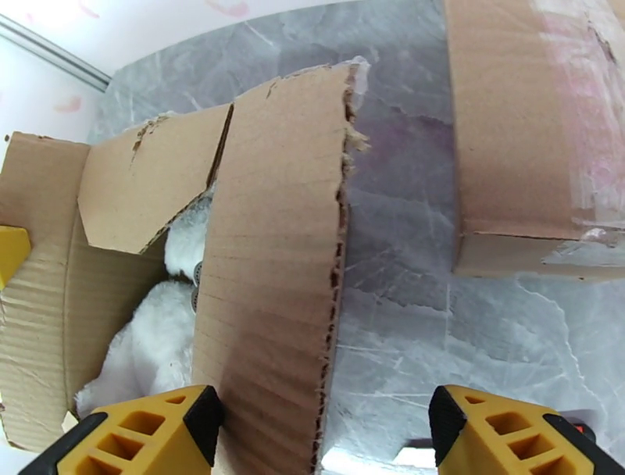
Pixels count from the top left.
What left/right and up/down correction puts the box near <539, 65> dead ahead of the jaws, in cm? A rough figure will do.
7 cm to the right and 10 cm up to line up with the box near <539, 65>.
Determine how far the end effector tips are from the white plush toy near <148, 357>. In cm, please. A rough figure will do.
Around 13 cm to the white plush toy near <148, 357>.
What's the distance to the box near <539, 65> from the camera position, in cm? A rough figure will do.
I'd estimate 8 cm.
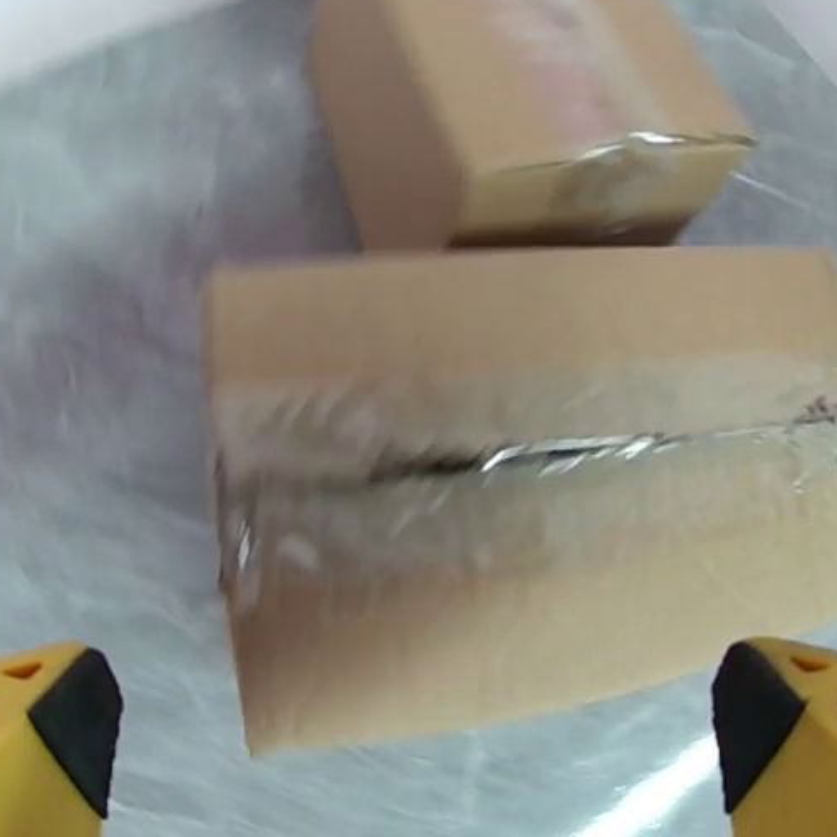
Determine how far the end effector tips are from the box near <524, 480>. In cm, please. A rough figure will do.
Around 10 cm to the box near <524, 480>.
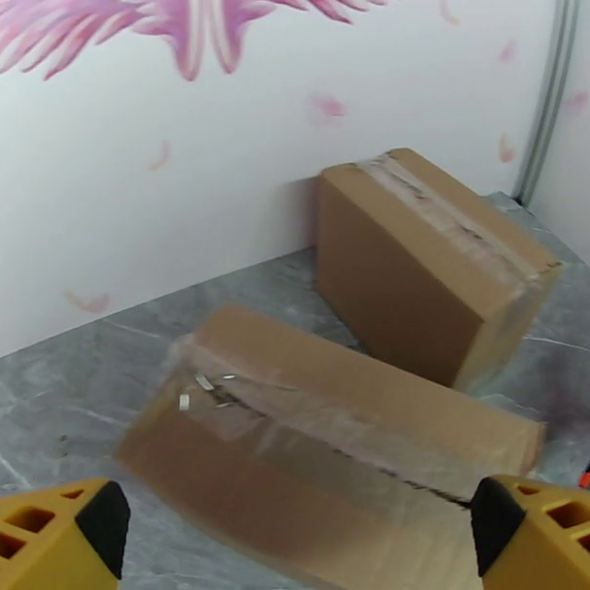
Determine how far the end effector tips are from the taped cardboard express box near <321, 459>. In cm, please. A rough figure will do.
Around 12 cm to the taped cardboard express box near <321, 459>.
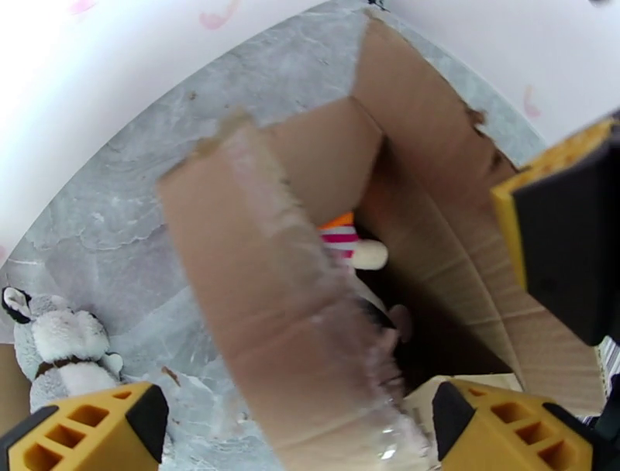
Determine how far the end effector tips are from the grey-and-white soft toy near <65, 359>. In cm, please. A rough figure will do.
Around 28 cm to the grey-and-white soft toy near <65, 359>.
